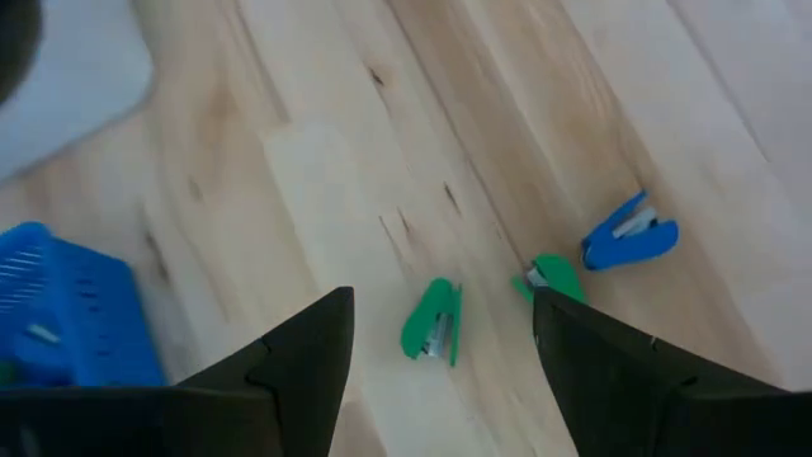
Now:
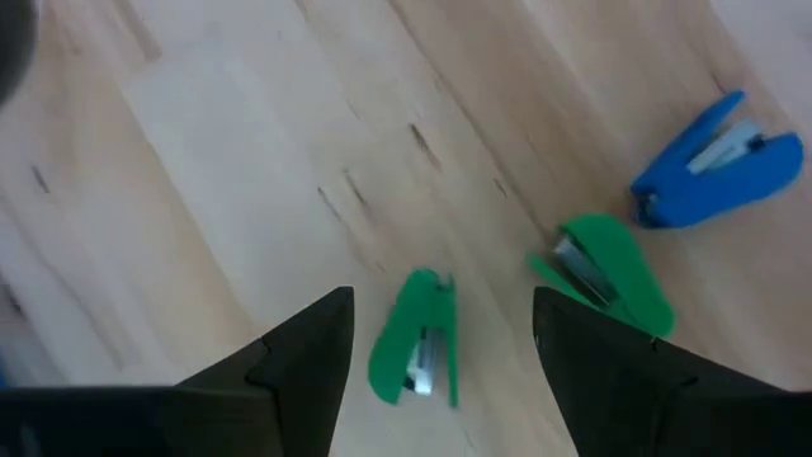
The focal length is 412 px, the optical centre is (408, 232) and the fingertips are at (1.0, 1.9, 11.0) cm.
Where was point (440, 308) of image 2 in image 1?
[451, 303]
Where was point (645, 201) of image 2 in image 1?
[586, 250]
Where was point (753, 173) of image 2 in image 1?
[648, 241]
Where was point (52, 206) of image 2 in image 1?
[200, 207]
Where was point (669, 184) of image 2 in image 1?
[599, 242]
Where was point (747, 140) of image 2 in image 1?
[648, 221]
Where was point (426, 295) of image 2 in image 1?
[443, 293]
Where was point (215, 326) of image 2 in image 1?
[297, 299]
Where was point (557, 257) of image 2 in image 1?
[528, 279]
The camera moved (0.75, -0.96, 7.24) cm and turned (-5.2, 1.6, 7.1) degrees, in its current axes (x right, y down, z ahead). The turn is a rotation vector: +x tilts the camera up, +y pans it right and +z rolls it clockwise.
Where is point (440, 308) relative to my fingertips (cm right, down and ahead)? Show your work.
Match in image 1: (451, 303)
Lens distortion: small
Corrected for the turn = (451, 303) rotated by (5.2, -1.6, -7.1) degrees = (445, 260)
Parallax in y = 260 − 308 = -48 px
Pixels from centre = 260 − 232 = 28 px
Depth = (focal length × move down − pixels from centre × move ahead) ÷ parallax = (412 × (-0.96) − 28 × 7.24) ÷ (-48) = (-395.52 − 202.72) ÷ (-48) = -598.24 ÷ (-48) = 12.5 cm
Right of the camera = (x − centre x) × depth ÷ focal length = (440 − 408) × 12.5 ÷ 412 = 1.0 cm
Down from the camera = (y − centre y) × depth ÷ focal length = (308 − 232) × 12.5 ÷ 412 = 2.3 cm
Offset = (right, down, depth) − fingertips = (1.0, 2.3, 12.5) − (1.0, 1.9, 11.0) = (0.0, 0.4, 1.5) cm
Between the fingers? maybe
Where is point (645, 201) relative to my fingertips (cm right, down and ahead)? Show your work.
Match in image 1: (586, 250)
Lens distortion: small
Corrected for the turn = (586, 250) rotated by (5.2, -1.6, -7.1) degrees = (572, 191)
Parallax in x = 572 − 645 = -73 px
Pixels from centre = 572 − 408 = 164 px
Depth = (focal length × move right − pixels from centre × move ahead) ÷ parallax = (412 × 0.75 − 164 × 7.24) ÷ (-73) = (309 − 1187.36) ÷ (-73) = -878.36 ÷ (-73) = 12.0 cm
Right of the camera = (x − centre x) × depth ÷ focal length = (645 − 408) × 12.0 ÷ 412 = 6.9 cm
Down from the camera = (y − centre y) × depth ÷ focal length = (201 − 232) × 12.0 ÷ 412 = -0.9 cm
Offset = (right, down, depth) − fingertips = (6.9, -0.9, 12.0) − (1.0, 1.9, 11.0) = (5.9, -2.8, 1.0) cm
Between the fingers? no
